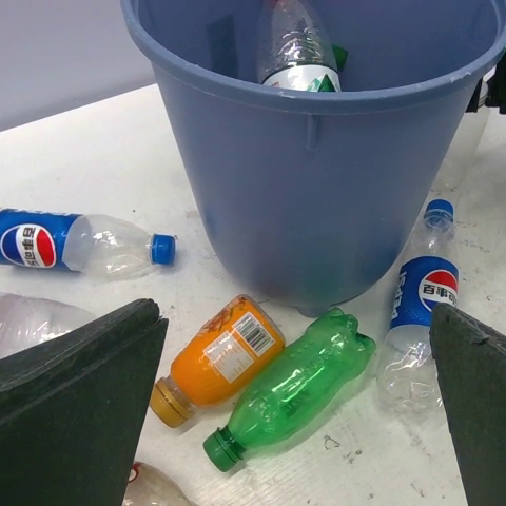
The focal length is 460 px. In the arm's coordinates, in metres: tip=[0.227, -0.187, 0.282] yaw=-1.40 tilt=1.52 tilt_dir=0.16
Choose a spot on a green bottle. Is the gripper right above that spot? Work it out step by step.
Green bottle: at (294, 387)
Going straight down, the gripper lands at: (284, 478)
Offset right in the picture ≈ 0.006 m
Offset up in the picture ≈ 0.059 m
Picture right, in the arm's axes = (cos(yaw), sin(yaw)) = (cos(-1.40), sin(-1.40)) = (0.170, -0.985)
Picture up, in the arm's axes = (-sin(yaw), cos(yaw)) = (0.985, 0.170)
Move = offset right × picture right + offset up × picture up = 0.006 × (0.170, -0.985) + 0.059 × (0.985, 0.170) = (0.059, 0.004) m
Target = tip + move = (0.227, -0.187) + (0.059, 0.004) = (0.286, -0.183) m
Distance to move = √(0.059² + 0.004²) = 0.059 m
Lined up (within 0.02 m)? 0.059 ≥ 0.02, so no
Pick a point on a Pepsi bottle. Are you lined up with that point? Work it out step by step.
Pepsi bottle: at (93, 245)
Going straight down, the gripper lands at: (284, 478)
Offset right in the picture ≈ -0.198 m
Offset up in the picture ≈ 0.204 m
Picture right, in the arm's axes = (cos(yaw), sin(yaw)) = (cos(-1.40), sin(-1.40)) = (0.170, -0.985)
Picture up, in the arm's axes = (-sin(yaw), cos(yaw)) = (0.985, 0.170)
Move = offset right × picture right + offset up × picture up = -0.198 × (0.170, -0.985) + 0.204 × (0.985, 0.170) = (0.167, 0.230) m
Target = tip + move = (0.227, -0.187) + (0.167, 0.230) = (0.394, 0.043) m
Distance to move = √(0.167² + 0.230²) = 0.284 m
Lined up (within 0.02 m)? 0.284 ≥ 0.02, so no
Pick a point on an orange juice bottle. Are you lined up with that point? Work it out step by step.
Orange juice bottle: at (235, 345)
Going straight down, the gripper lands at: (284, 478)
Offset right in the picture ≈ -0.044 m
Offset up in the picture ≈ 0.089 m
Picture right, in the arm's axes = (cos(yaw), sin(yaw)) = (cos(-1.40), sin(-1.40)) = (0.170, -0.985)
Picture up, in the arm's axes = (-sin(yaw), cos(yaw)) = (0.985, 0.170)
Move = offset right × picture right + offset up × picture up = -0.044 × (0.170, -0.985) + 0.089 × (0.985, 0.170) = (0.080, 0.058) m
Target = tip + move = (0.227, -0.187) + (0.080, 0.058) = (0.307, -0.129) m
Distance to move = √(0.080² + 0.058²) = 0.099 m
Lined up (within 0.02 m)? 0.099 ≥ 0.02, so no
